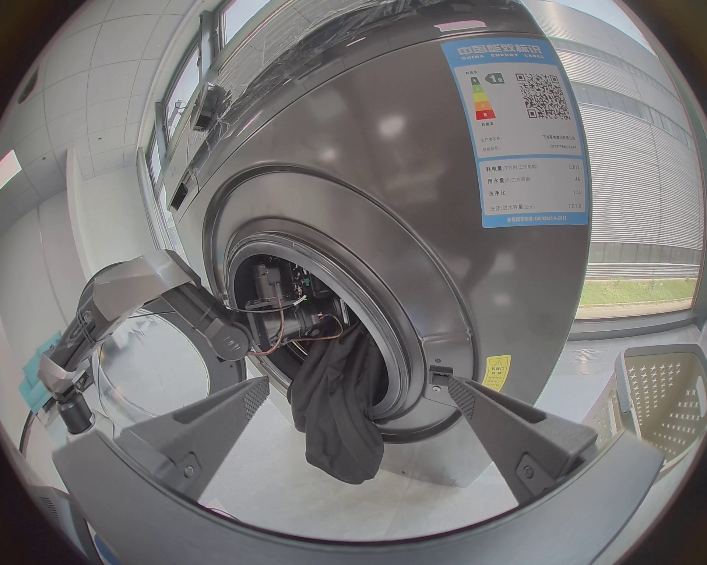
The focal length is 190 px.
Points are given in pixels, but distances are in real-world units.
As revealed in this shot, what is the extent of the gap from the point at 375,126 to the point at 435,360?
18.2 centimetres

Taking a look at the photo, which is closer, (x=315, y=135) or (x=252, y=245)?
(x=315, y=135)

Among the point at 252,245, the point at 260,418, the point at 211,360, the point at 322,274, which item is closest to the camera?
the point at 322,274

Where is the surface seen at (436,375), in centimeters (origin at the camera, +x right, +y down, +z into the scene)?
(7.8, 8.9, 16.3)

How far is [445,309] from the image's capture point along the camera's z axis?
128mm

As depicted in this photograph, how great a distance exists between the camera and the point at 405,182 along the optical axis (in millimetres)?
100

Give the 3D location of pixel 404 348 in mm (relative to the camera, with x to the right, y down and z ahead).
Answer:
(46, 61, 167)

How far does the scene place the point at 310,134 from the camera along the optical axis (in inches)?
4.30

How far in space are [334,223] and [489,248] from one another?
0.351ft

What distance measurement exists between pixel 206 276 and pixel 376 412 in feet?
1.280

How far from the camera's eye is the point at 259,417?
0.612 metres

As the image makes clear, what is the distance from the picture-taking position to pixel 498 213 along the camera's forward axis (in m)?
0.083

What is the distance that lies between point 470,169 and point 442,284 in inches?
2.84

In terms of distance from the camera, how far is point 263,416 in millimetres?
614

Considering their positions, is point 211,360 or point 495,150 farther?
point 211,360

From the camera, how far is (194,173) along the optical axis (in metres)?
0.190

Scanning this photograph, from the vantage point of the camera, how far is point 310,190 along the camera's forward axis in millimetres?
136

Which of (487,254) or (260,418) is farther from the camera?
(260,418)

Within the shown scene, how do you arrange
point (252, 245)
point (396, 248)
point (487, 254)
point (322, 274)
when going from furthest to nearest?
point (252, 245), point (322, 274), point (396, 248), point (487, 254)

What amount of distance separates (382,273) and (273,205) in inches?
4.72

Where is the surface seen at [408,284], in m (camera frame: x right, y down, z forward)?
(0.039, 0.002, 0.136)

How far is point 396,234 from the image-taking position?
0.120 meters

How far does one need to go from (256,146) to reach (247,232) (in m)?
0.103
